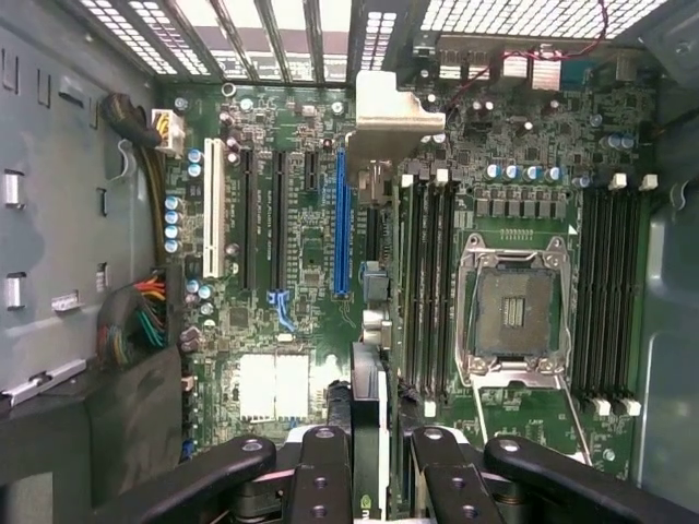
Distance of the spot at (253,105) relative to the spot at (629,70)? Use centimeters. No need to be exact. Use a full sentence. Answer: The real-world distance between the spot at (629,70) and the spot at (253,105) is approximately 23 cm.
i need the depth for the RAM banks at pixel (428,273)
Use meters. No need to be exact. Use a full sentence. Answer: The z-distance from the camera to the RAM banks at pixel (428,273) is 0.28 m.
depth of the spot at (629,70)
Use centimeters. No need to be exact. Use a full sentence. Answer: The range from the camera to the spot at (629,70) is 26 cm.
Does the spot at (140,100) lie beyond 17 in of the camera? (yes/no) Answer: No.
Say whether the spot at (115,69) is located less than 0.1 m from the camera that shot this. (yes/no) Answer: No.
